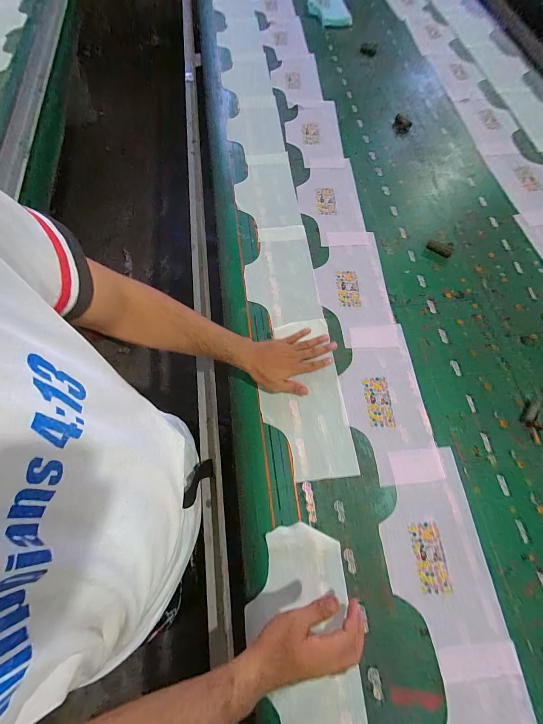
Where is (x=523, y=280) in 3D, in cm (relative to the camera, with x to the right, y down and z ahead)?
(63.1, -20.3, 71.8)

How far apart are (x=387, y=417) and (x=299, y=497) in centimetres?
23.1

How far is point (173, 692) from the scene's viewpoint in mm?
324

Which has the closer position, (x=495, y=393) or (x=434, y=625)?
(x=434, y=625)

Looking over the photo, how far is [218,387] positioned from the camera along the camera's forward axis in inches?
22.20

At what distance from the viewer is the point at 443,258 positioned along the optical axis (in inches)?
29.20

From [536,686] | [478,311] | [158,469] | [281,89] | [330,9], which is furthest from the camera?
[330,9]

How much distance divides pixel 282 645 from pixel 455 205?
1043 mm

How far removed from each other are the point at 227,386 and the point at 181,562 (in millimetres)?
296

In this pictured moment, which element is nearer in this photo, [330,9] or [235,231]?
[235,231]

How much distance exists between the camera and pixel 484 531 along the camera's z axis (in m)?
0.513

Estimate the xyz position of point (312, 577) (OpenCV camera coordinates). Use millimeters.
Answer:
(66, 352, 466)

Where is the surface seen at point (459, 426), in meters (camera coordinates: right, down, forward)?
(0.375, 0.128, 0.571)

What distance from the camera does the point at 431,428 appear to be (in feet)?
1.865

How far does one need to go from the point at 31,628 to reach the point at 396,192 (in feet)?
3.472

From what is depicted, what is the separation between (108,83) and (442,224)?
3.064ft

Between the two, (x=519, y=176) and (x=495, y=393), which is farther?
(x=519, y=176)

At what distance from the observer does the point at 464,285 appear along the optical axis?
0.713 meters

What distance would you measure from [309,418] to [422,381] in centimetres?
26.2

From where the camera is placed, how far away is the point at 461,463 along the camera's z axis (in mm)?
545

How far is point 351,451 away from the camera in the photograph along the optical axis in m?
0.544

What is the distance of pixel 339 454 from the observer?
0.542m

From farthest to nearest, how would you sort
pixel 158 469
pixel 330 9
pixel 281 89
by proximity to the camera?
pixel 330 9 → pixel 281 89 → pixel 158 469
